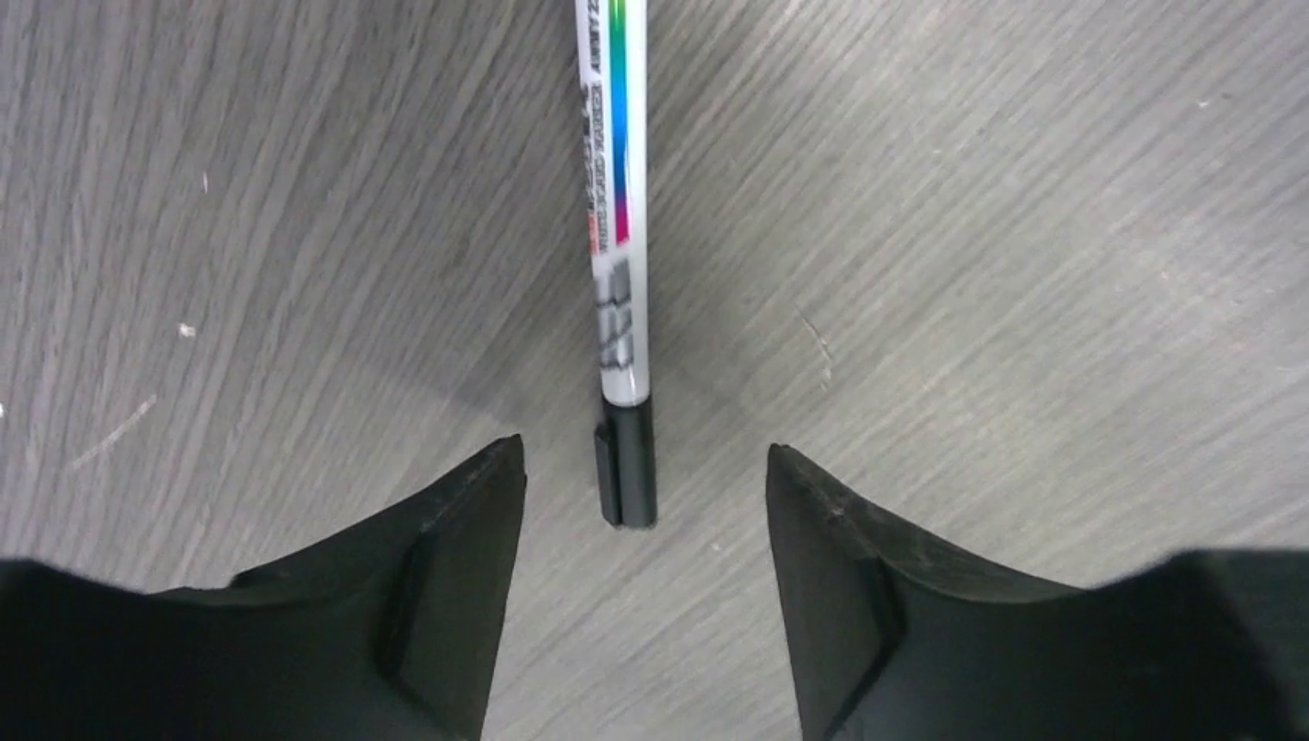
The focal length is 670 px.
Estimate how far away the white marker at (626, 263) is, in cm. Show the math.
Real size ≈ 1.1 cm
Edges: (592, 265), (647, 263)
Size in pixels = √((647 − 592)² + (265 − 263)²) = 55 px
Depth = focal length × real size / size in pixels = 670 × 1.1 / 55 = 13.4 cm
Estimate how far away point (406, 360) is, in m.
0.146
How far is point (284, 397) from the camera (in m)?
0.151
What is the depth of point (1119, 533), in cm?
18.6
